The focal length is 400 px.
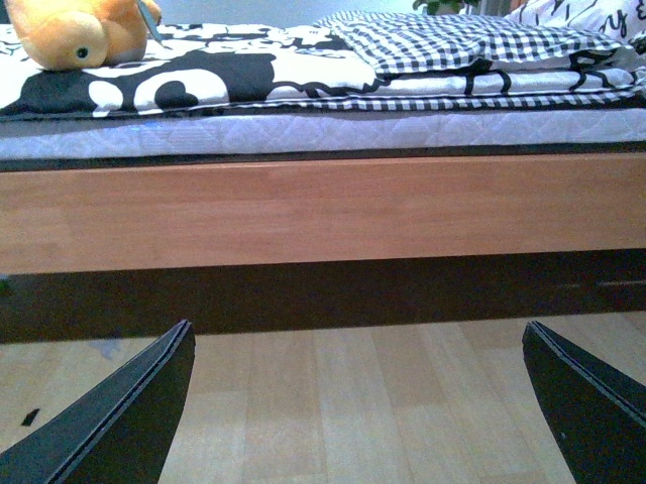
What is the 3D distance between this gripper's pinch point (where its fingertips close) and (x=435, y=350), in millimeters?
761

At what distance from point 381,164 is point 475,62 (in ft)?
0.69

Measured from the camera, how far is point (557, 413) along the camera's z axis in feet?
0.29

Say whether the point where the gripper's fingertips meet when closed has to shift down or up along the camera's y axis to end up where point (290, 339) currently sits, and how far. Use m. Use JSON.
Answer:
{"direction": "down", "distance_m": 0.169}

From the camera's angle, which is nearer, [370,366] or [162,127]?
[162,127]

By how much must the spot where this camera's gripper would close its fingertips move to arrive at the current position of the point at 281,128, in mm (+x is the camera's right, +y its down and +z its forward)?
(-66, -187, 459)

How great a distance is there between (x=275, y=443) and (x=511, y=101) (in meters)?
0.64

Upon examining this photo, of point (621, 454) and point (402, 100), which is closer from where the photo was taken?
point (621, 454)

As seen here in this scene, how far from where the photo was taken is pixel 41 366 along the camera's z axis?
76.5cm

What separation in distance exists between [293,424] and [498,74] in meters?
0.64

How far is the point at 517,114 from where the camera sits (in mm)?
582

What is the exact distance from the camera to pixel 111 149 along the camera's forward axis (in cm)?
54.9

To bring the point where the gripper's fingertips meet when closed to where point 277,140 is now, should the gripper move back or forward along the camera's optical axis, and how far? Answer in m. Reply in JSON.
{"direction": "forward", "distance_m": 0.467}

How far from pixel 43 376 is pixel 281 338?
1.470 ft

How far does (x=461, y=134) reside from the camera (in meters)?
0.59

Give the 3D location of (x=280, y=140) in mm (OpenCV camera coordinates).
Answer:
(-61, -150, 568)

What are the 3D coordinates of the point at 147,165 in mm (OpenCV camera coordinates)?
(-244, -112, 556)

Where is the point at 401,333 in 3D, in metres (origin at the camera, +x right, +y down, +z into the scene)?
(0.163, 0.182, 0.841)

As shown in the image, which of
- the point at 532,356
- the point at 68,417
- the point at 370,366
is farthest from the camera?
the point at 370,366

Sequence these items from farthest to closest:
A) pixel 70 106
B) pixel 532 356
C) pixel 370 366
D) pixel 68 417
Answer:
pixel 370 366 > pixel 70 106 > pixel 532 356 > pixel 68 417

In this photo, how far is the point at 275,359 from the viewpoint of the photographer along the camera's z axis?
78.5 cm

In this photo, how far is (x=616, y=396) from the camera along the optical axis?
2.86 inches

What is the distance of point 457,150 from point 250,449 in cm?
56.6

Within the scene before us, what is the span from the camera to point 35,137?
535mm

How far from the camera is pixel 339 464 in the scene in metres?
0.61

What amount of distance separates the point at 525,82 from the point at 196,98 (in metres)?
0.47

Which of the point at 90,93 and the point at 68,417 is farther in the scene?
the point at 90,93
